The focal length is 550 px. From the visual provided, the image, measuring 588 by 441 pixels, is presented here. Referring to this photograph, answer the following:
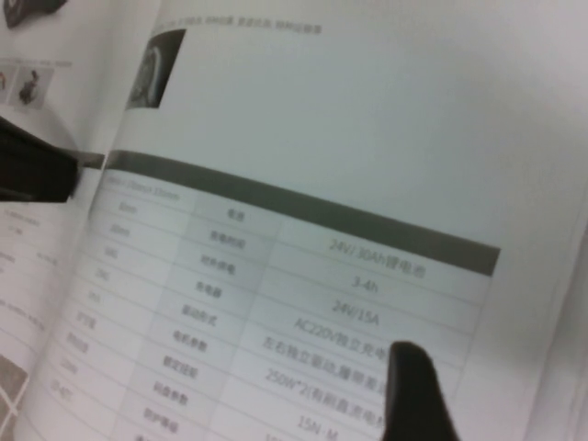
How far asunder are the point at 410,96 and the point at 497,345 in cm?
7.9

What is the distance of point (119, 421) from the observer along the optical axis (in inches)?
7.83

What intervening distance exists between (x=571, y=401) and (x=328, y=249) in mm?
78

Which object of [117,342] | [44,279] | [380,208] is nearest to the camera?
[380,208]

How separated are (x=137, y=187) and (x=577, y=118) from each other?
0.15m

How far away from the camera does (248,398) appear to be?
178 mm

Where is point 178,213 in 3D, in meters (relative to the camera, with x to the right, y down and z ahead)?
(-0.041, -0.008, 0.203)

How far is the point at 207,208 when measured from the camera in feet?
0.65

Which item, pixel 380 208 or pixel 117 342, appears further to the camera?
pixel 117 342

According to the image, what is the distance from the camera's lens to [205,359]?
18.7cm

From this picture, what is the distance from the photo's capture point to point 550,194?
0.15 metres

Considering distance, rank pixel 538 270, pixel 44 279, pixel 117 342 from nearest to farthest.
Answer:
pixel 538 270, pixel 117 342, pixel 44 279

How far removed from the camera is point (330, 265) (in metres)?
0.17

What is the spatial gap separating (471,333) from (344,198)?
0.06 metres

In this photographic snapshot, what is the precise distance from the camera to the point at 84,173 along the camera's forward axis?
269 mm

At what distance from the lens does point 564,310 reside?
5.74 inches

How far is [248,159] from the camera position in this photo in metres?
0.19

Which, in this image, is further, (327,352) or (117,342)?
(117,342)

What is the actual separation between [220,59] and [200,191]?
0.05 metres

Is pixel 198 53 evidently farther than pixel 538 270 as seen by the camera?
Yes

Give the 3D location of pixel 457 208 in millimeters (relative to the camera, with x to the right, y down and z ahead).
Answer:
(49, -8, 161)

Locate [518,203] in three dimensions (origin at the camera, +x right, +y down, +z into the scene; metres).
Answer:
(0.064, -0.009, 0.154)

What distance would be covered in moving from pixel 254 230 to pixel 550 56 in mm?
103
